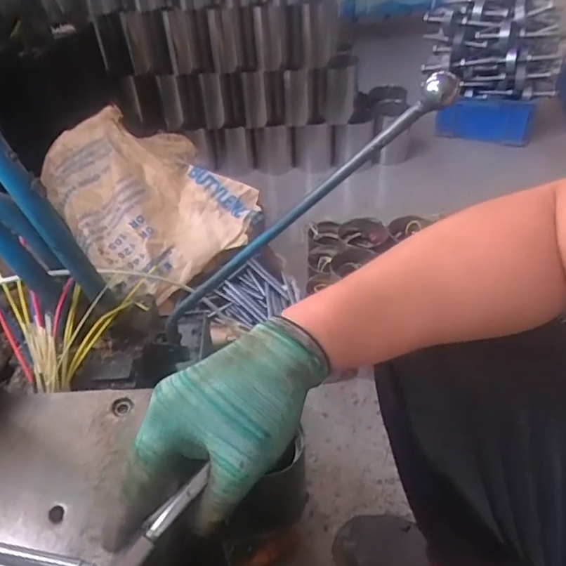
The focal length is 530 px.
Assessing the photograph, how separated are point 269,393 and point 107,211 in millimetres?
837

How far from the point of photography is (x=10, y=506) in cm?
42.4

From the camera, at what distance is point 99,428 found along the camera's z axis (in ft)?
1.55

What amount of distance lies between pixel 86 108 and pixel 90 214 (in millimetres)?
377

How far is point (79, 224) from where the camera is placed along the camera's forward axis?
1.04 metres

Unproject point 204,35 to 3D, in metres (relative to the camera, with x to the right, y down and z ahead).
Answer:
(-0.215, -0.680, 1.464)

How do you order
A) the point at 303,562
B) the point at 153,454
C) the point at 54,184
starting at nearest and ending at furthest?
the point at 153,454, the point at 303,562, the point at 54,184

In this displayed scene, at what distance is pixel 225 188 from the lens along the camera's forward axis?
1090 millimetres

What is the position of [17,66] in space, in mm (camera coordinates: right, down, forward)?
(-610, -498, 1226)

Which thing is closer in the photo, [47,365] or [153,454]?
[153,454]

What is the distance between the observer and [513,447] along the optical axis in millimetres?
456

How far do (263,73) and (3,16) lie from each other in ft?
2.26

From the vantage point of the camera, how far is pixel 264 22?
145.8 centimetres

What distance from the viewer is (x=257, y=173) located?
1.70 meters

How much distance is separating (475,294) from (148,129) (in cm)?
137.4

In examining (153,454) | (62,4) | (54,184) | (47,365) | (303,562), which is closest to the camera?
(153,454)

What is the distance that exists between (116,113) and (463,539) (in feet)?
3.26

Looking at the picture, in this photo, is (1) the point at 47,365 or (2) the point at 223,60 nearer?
(1) the point at 47,365

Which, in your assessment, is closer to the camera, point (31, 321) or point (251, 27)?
point (31, 321)

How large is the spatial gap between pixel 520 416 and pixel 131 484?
320 mm

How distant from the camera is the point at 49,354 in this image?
59.2cm

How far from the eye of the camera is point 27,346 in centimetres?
59.8

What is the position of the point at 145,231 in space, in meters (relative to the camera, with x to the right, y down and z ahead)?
(-0.267, -0.100, 1.037)
